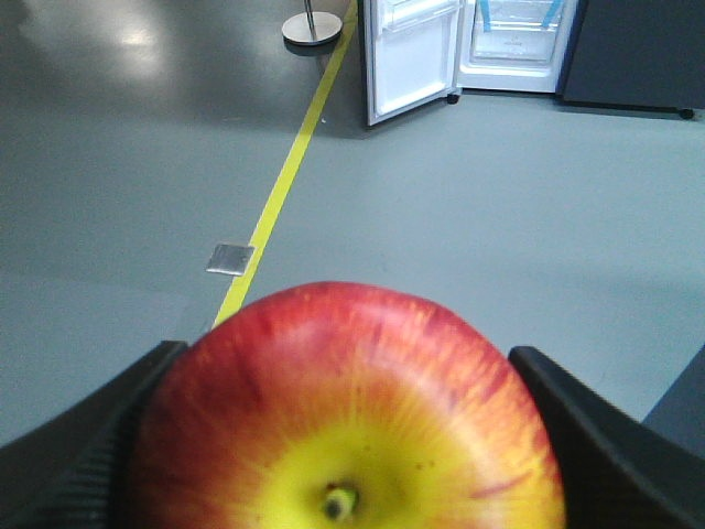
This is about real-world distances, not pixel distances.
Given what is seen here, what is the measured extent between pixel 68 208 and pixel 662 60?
2.01 metres

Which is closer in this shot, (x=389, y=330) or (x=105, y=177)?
(x=389, y=330)

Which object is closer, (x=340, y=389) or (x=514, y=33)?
(x=340, y=389)

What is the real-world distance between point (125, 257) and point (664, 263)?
5.078 feet

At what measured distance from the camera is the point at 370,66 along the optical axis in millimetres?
1742

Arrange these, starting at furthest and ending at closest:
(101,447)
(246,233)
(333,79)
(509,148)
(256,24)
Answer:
(256,24)
(333,79)
(509,148)
(246,233)
(101,447)

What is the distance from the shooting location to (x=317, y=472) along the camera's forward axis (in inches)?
3.31

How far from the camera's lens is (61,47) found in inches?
102.39

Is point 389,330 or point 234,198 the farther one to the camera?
point 234,198

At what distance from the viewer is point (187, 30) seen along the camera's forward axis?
2.62 meters

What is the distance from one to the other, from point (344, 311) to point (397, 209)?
1624 millimetres

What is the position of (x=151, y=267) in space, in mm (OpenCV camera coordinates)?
(-597, 59, 1626)

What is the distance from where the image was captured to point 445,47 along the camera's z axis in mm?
1863

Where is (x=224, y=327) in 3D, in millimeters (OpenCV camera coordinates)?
(-23, 15, 99)

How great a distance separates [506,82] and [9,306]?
179.8 centimetres

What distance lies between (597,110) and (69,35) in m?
2.42

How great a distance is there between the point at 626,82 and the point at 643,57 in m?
0.10

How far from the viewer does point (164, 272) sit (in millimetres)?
1606

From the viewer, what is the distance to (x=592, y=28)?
1.75 meters

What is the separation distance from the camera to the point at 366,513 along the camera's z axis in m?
0.08

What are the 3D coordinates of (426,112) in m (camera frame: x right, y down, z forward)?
(0.279, -0.501, 2.027)

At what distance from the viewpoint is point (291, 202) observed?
1.76 meters

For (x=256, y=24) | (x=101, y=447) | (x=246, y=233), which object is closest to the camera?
(x=101, y=447)
